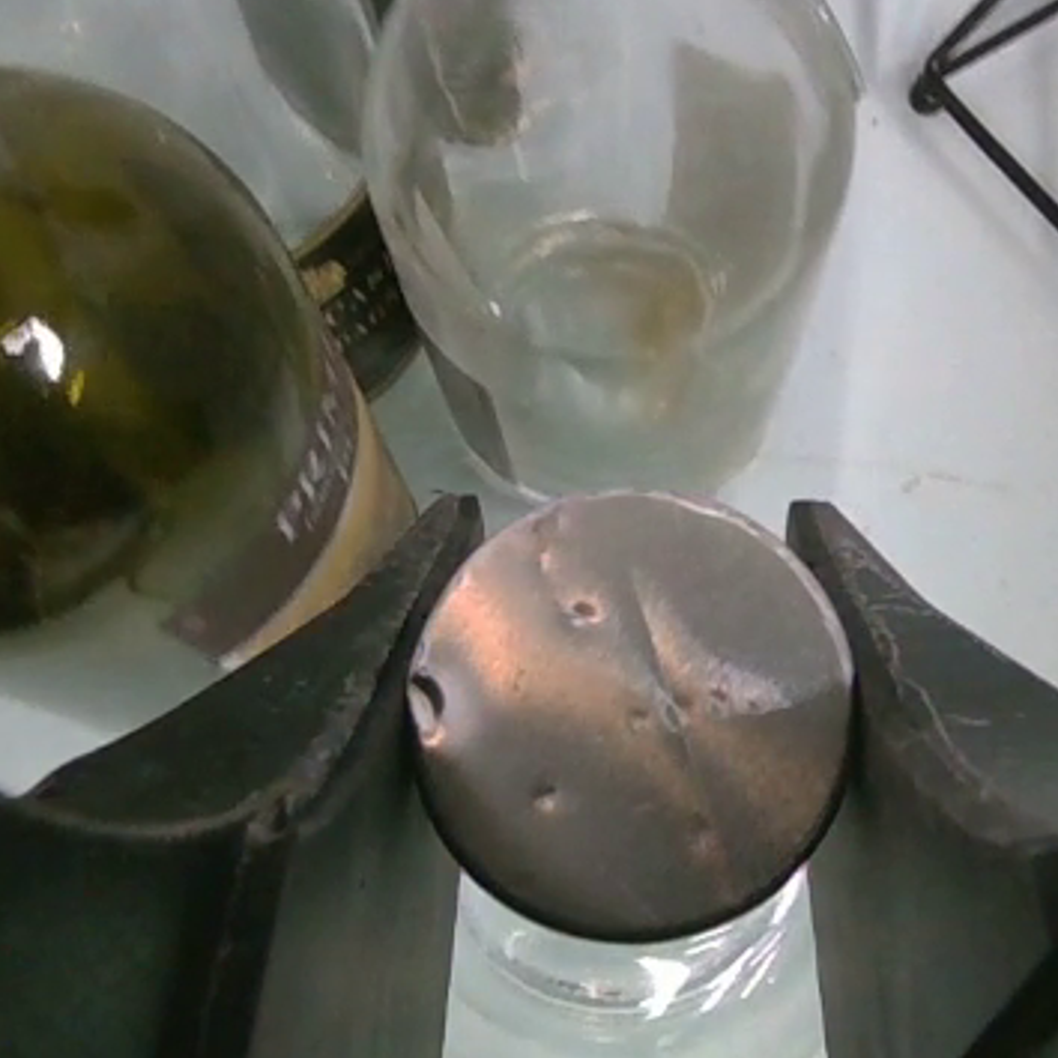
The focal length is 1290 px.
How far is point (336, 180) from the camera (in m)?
0.25
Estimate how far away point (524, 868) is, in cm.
9.2
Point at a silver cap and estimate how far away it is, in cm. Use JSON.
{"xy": [635, 656], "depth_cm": 9.7}
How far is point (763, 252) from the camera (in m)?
0.22
